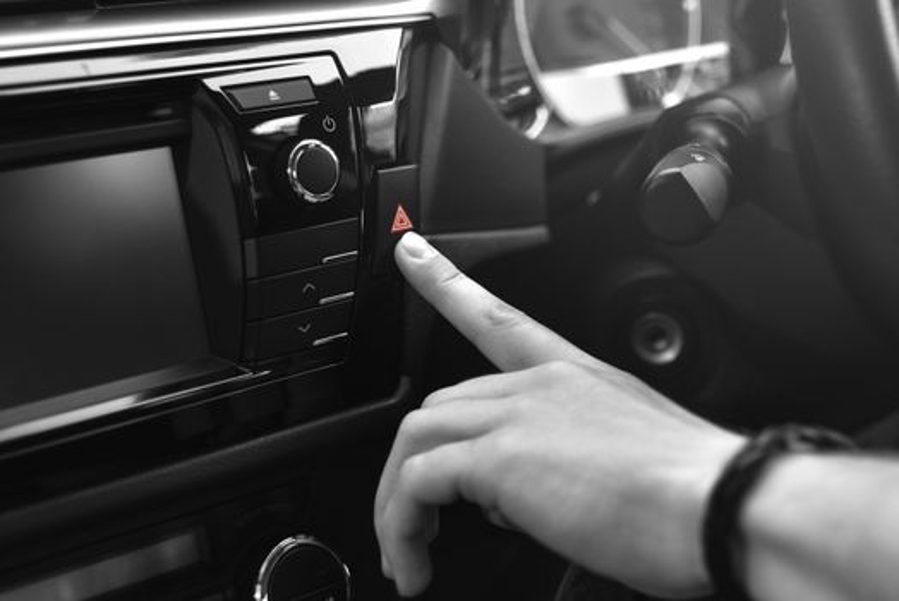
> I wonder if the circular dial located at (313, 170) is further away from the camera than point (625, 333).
No.
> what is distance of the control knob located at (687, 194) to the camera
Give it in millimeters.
731 mm.
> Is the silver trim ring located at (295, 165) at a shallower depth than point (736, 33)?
Yes.
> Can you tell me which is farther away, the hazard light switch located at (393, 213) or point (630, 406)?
The hazard light switch located at (393, 213).
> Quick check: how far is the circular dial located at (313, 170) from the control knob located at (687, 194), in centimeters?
17.4 cm.
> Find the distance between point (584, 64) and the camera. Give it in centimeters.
82.2 cm.
